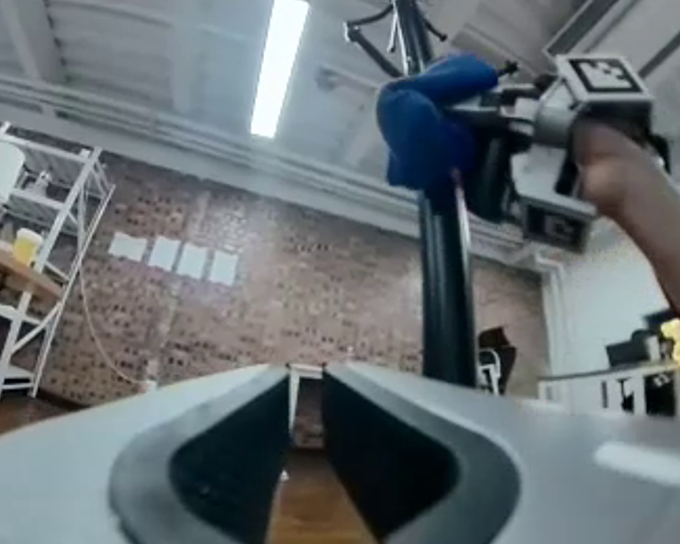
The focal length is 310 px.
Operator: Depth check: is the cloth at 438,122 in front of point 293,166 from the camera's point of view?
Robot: Yes
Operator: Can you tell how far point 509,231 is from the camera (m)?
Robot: 3.57 m
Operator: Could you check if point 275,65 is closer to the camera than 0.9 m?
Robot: No
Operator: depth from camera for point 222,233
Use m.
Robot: 2.58 m
